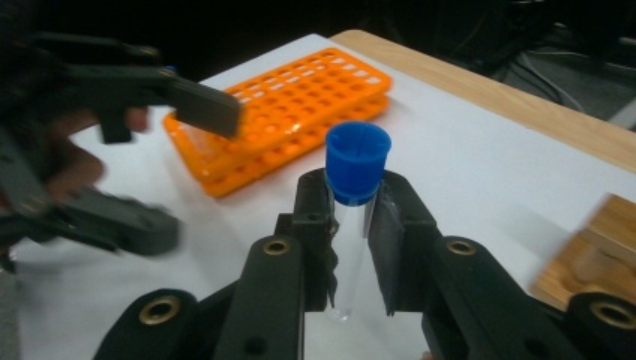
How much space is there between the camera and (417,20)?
1464 millimetres

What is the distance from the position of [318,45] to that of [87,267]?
460 mm

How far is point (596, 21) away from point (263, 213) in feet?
5.807

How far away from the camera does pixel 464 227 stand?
0.928ft

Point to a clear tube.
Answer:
(348, 240)

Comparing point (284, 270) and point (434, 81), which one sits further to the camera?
point (434, 81)

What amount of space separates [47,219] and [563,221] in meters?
0.347

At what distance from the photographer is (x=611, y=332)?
0.051 meters

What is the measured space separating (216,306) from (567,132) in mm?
453

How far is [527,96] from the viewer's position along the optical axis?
0.436 meters

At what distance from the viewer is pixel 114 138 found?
18.5cm

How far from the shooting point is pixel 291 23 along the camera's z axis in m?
1.283

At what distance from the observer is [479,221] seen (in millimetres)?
285

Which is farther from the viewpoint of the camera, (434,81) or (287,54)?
(287,54)

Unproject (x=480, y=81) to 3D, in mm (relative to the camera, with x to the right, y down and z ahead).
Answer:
(237, -142, 471)

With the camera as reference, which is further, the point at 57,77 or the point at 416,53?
the point at 416,53

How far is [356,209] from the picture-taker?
0.081 m

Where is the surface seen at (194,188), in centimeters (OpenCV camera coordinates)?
(-13.3, 0.9, 35.1)

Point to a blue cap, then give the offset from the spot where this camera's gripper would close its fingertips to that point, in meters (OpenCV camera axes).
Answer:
(357, 161), offset (0.000, -0.011, -0.042)
